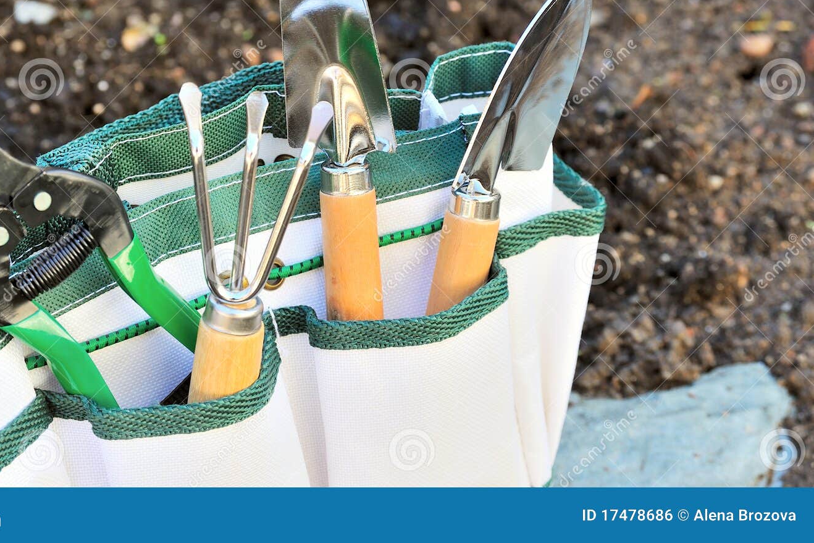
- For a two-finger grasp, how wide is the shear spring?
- 0.6in.
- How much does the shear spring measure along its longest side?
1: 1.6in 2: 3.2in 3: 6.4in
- 1
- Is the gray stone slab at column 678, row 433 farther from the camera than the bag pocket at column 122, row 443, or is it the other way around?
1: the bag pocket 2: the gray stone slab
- 2
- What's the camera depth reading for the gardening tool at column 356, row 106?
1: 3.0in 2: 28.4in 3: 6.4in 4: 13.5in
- 2
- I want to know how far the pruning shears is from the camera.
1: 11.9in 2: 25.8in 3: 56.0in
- 2
